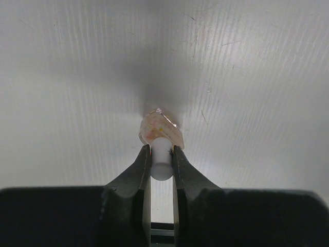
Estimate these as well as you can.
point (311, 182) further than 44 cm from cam No
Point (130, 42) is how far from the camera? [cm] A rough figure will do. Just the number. 15
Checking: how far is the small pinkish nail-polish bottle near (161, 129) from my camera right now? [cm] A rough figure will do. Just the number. 16
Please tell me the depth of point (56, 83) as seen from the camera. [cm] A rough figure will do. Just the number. 17
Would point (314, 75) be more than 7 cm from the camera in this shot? Yes
